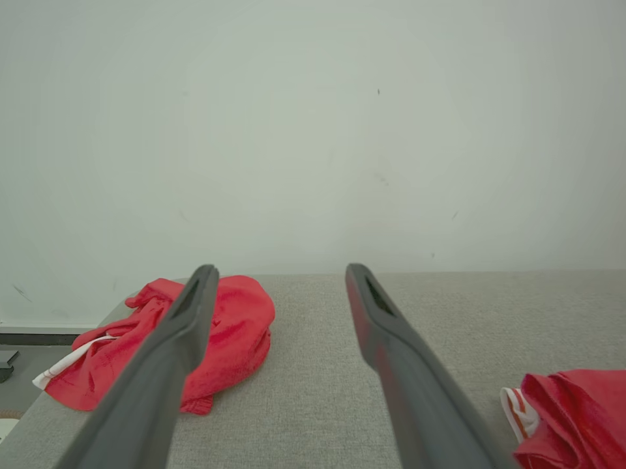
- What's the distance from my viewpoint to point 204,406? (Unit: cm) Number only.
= 24.1
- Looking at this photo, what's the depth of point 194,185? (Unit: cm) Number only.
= 64.8
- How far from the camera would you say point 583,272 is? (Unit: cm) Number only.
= 48.3
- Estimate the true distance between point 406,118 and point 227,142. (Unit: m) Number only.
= 0.342
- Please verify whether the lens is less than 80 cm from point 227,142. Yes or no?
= yes
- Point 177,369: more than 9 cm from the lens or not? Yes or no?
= no
